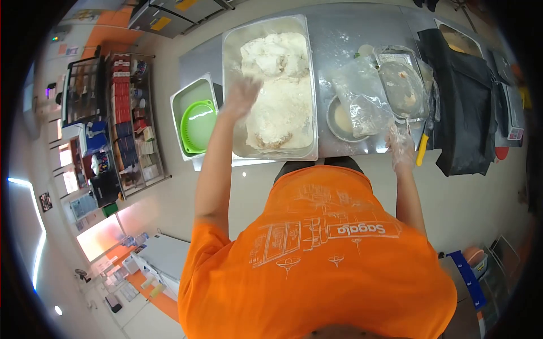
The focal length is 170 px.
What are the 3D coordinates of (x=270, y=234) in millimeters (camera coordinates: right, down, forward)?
(-6, 97, 258)

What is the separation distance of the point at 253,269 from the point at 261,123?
1.742 feet

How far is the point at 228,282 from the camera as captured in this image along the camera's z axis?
201mm

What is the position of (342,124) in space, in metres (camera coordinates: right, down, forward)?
(0.256, -0.180, 0.600)

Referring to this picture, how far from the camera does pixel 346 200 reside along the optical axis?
0.324 m

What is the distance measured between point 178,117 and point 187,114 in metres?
0.057

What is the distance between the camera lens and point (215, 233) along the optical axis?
332 millimetres

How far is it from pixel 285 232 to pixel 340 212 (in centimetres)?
10.2

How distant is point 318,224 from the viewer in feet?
0.849

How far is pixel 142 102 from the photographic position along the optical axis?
1.755m

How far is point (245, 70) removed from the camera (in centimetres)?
63.4

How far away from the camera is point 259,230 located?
0.910ft

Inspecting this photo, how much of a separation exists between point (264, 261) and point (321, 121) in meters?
0.581

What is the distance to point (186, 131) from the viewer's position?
72.9 centimetres

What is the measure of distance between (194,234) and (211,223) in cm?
5.0

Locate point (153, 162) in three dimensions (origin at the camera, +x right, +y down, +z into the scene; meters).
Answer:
(-1.740, -0.148, 2.062)

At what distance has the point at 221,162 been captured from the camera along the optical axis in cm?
39.9
